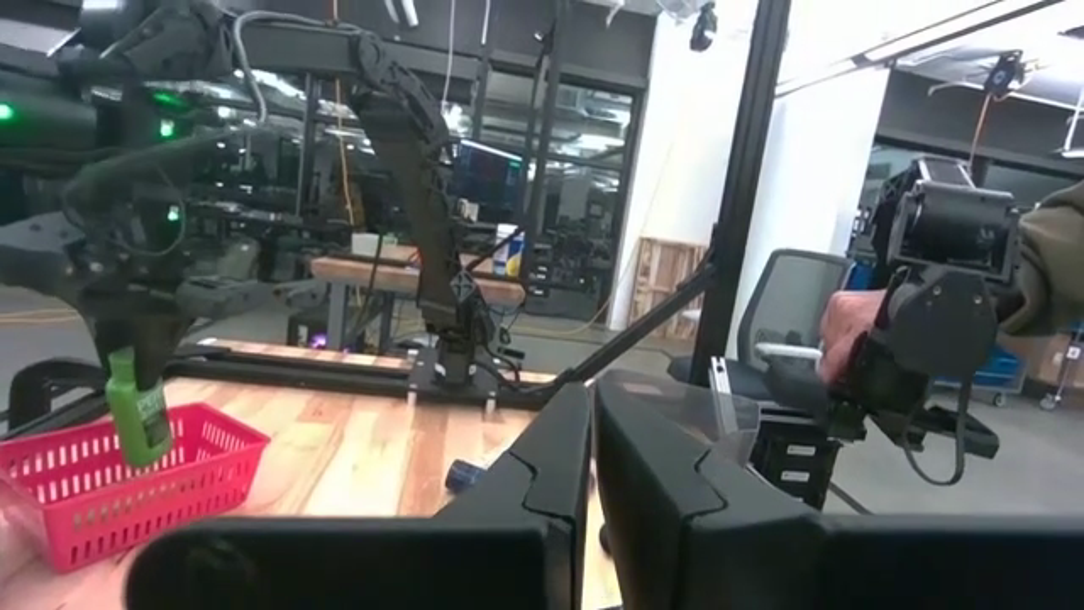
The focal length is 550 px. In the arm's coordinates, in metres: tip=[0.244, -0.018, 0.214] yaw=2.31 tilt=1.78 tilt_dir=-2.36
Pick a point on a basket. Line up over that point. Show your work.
Basket: pixel (88, 505)
Where the gripper would land: below the image
Error right in the image ≈ -0.280 m
Error up in the image ≈ 0.218 m
Image right, in the arm's axes = (cos(yaw), sin(yaw)) = (cos(2.31), sin(2.31)) = (-0.674, 0.739)
Image up, in the arm's axes = (-sin(yaw), cos(yaw)) = (-0.739, -0.674)
Move = error right × image right + error up × image up = -0.280 × (-0.674, 0.739) + 0.218 × (-0.739, -0.674) = (0.028, -0.354) m
Goal = tip + move = (0.244, -0.018) + (0.028, -0.354) = (0.272, -0.372) m
Distance to move = √(0.028² + (-0.354)²) = 0.355 m
Already lined up (within 0.02 m)? 0.355 ≥ 0.02, so no
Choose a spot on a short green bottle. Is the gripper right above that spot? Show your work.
Short green bottle: pixel (138, 405)
Where the gripper would land: below the image
Error right in the image ≈ -0.307 m
Error up in the image ≈ 0.292 m
Image right, in the arm's axes = (cos(yaw), sin(yaw)) = (cos(2.31), sin(2.31)) = (-0.674, 0.739)
Image up, in the arm's axes = (-sin(yaw), cos(yaw)) = (-0.739, -0.674)
Move = error right × image right + error up × image up = -0.307 × (-0.674, 0.739) + 0.292 × (-0.739, -0.674) = (-0.009, -0.424) m
Goal = tip + move = (0.244, -0.018) + (-0.009, -0.424) = (0.235, -0.442) m
Distance to move = √((-0.009)² + (-0.424)²) = 0.424 m
Lined up (within 0.02 m)? 0.424 ≥ 0.02, so no
